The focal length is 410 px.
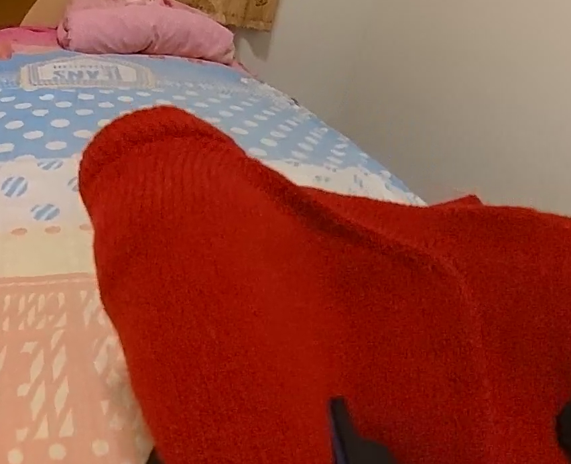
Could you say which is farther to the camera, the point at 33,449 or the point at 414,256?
the point at 33,449

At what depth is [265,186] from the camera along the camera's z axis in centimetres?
12.9

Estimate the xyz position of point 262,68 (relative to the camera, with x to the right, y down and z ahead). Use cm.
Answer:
(-10.2, -79.0, 185.3)

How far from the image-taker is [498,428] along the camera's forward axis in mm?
103

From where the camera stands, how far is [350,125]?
2008 mm

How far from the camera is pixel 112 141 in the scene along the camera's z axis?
128 mm

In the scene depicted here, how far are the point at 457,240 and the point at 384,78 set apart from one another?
1.840m

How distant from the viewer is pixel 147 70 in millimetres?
917

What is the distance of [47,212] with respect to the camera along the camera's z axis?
13.25 inches

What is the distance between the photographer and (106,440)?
0.601ft

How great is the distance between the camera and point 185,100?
29.53 inches

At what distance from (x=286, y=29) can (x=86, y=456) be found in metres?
1.946

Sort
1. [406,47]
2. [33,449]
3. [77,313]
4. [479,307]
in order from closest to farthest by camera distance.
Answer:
[479,307] < [33,449] < [77,313] < [406,47]

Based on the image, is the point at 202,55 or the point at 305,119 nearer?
the point at 305,119

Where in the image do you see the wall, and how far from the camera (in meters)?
[548, 47], 1.100 meters

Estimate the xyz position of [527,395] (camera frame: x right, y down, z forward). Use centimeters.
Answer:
(7.8, 4.8, 10.6)

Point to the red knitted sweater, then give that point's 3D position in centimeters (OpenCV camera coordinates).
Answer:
[348,328], at (1.9, 2.9, 12.0)

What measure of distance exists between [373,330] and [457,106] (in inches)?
62.49
